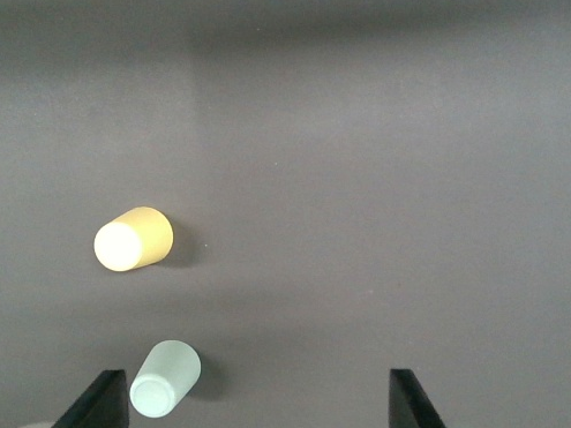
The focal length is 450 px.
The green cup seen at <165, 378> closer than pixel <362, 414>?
yes
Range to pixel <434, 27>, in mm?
535 mm
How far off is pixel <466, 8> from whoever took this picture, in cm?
53.0 cm
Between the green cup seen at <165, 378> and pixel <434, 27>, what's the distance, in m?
0.523 m
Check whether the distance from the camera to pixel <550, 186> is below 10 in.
no
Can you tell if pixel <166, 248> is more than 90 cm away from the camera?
no
